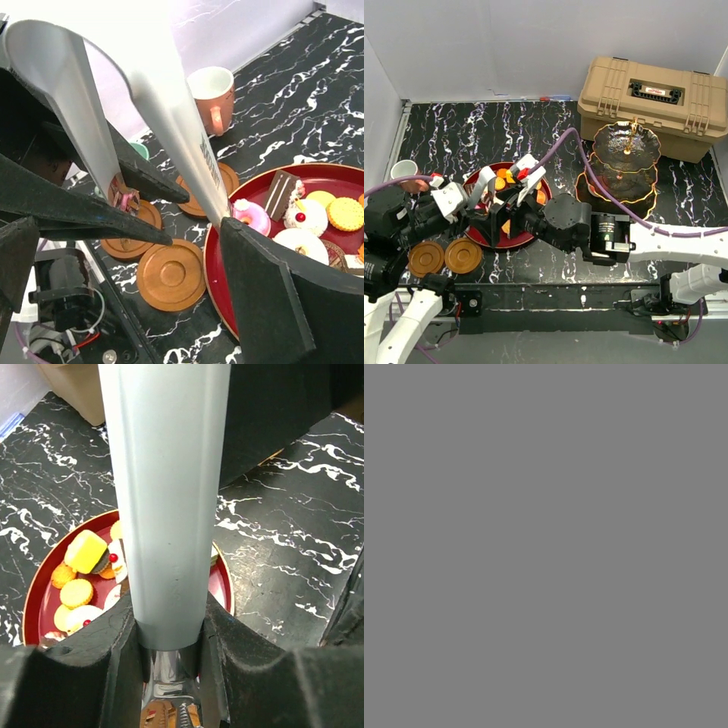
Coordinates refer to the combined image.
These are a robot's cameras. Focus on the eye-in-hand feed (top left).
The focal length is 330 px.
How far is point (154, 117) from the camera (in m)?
0.068
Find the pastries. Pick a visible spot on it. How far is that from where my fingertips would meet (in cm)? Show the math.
Where the fingertips would meet: at (126, 224), depth ≈ 14.9 cm
Pastries: at (345, 214), depth ≈ 44.3 cm
Forward = object depth - fingertip depth = 44.3 - 14.9 = 29.4 cm
Right of the fingertips ≈ 28.1 cm
Down from the fingertips ≈ 2.3 cm
Straight-line distance = √(forward² + right² + down²) = √(29.4² + 28.1² + 2.3²) = 40.7 cm
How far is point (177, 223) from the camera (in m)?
0.537
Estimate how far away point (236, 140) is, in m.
0.597
